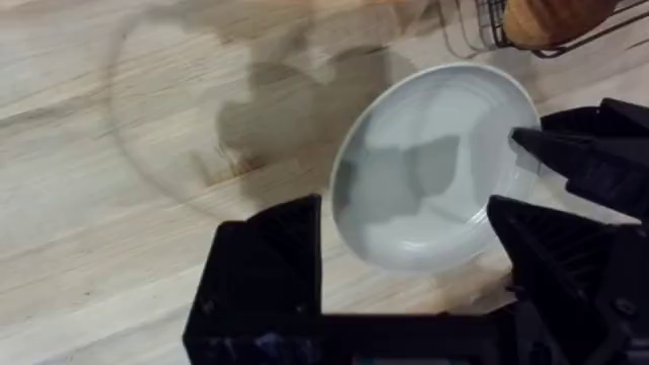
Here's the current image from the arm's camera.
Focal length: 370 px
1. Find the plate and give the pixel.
x=431, y=167
